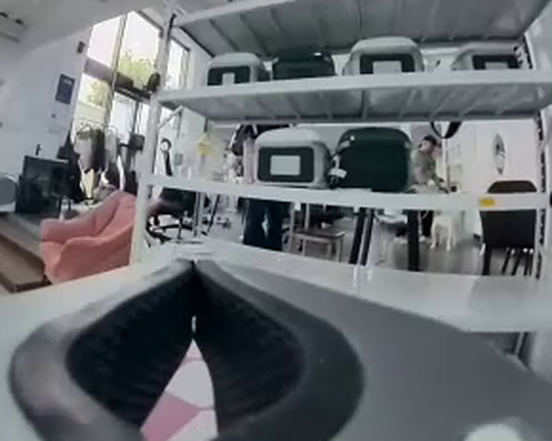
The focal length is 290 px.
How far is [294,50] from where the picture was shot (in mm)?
1237

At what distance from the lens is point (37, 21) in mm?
2358

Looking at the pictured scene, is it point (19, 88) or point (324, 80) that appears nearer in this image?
point (324, 80)

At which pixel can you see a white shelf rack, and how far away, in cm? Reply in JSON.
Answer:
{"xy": [402, 202], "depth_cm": 100.6}

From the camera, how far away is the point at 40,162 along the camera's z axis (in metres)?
3.223

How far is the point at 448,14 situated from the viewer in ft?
3.676

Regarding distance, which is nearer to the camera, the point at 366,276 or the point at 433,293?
the point at 433,293

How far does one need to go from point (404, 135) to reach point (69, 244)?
1.794m

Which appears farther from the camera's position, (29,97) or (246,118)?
(29,97)

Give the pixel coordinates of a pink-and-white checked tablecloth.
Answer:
[168,430]

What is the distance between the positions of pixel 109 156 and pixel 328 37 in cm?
462.1

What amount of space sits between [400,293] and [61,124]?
4982 mm

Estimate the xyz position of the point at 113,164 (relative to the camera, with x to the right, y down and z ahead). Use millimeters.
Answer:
(-3012, -916, 4765)

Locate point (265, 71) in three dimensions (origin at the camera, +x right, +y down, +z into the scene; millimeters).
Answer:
(-26, -761, 1369)

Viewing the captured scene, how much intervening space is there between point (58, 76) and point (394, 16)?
482.8 cm

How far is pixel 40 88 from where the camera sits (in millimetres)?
3119

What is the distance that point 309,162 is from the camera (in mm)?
1166

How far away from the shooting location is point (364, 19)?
1223mm

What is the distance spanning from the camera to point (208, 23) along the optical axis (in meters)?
1.225
